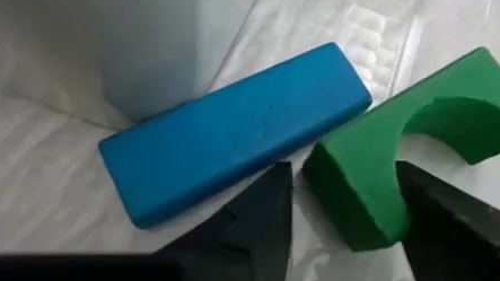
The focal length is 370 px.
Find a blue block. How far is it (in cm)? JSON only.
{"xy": [175, 158], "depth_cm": 9.7}
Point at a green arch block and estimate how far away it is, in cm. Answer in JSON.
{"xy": [466, 106], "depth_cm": 10.7}
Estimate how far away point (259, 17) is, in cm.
13.9
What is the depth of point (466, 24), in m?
0.155
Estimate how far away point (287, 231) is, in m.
0.101
